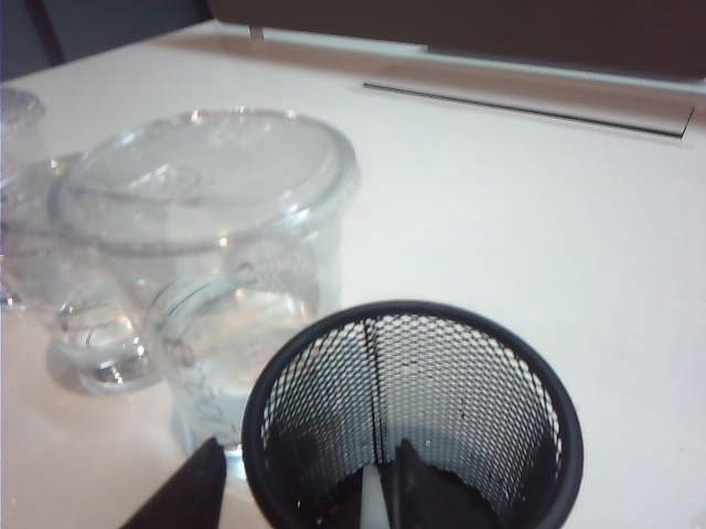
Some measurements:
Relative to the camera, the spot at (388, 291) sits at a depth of 33 cm.
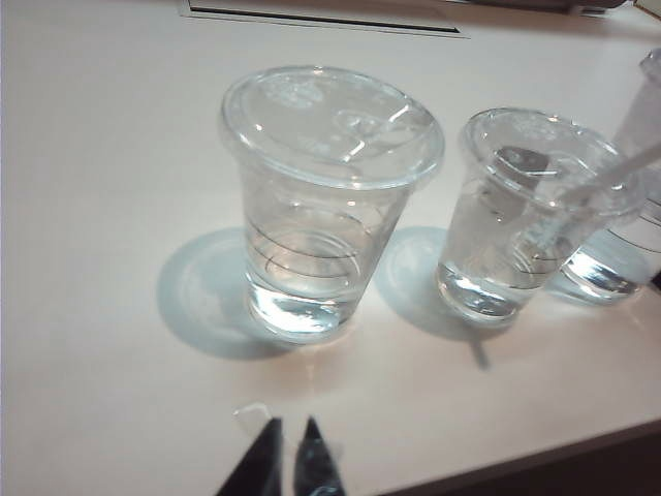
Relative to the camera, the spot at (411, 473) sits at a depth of 22 cm.
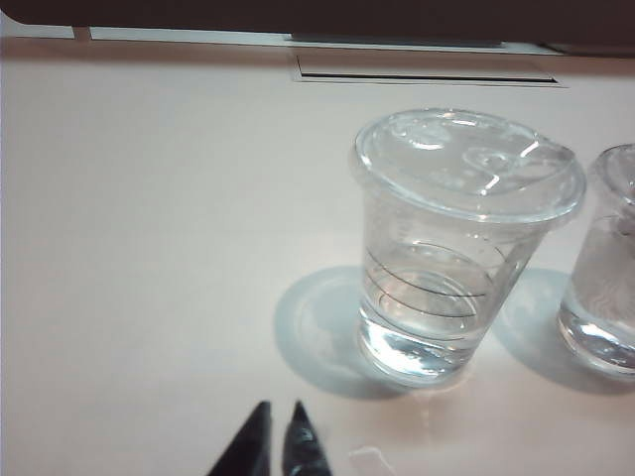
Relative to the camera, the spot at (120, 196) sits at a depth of 36 cm.
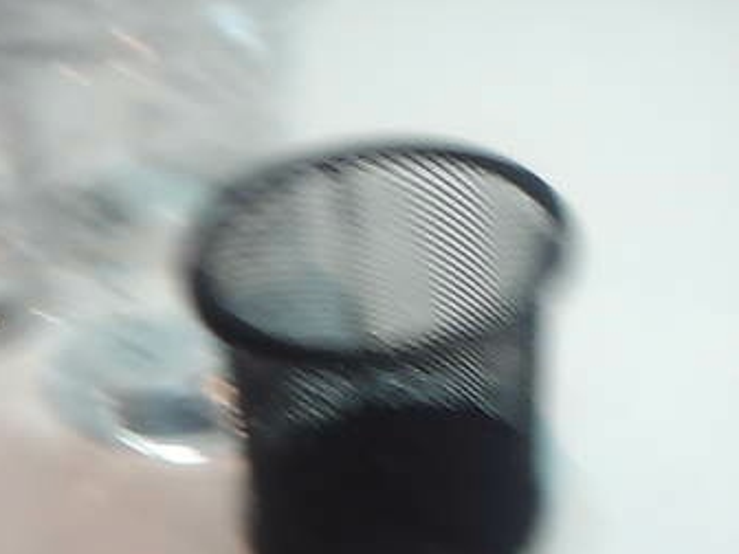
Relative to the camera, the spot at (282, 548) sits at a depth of 27 cm.
